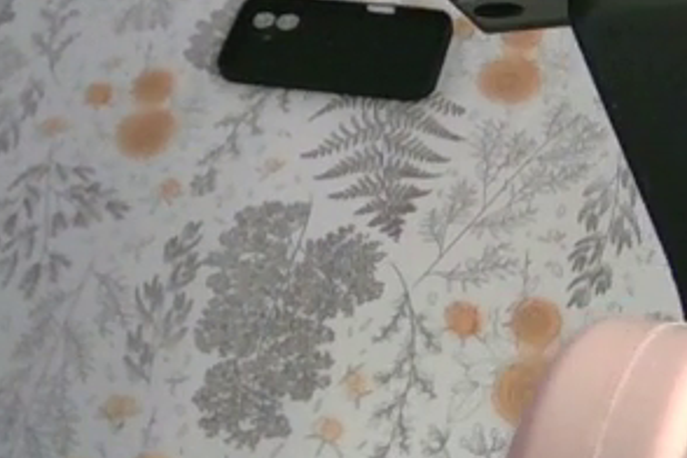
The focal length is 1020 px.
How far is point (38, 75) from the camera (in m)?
0.708
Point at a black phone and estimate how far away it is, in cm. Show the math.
Location: (335, 47)
Edge pixels: (227, 35), (443, 57)
Size in pixels = sqrt((443 - 227)**2 + (57 - 35)**2) = 217 px
Real size ~ 15.4 cm
Depth = focal length * real size / size in pixels = 1020 * 15.4 / 217 = 72.4 cm
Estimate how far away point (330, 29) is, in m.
0.694
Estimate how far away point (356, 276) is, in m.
0.575
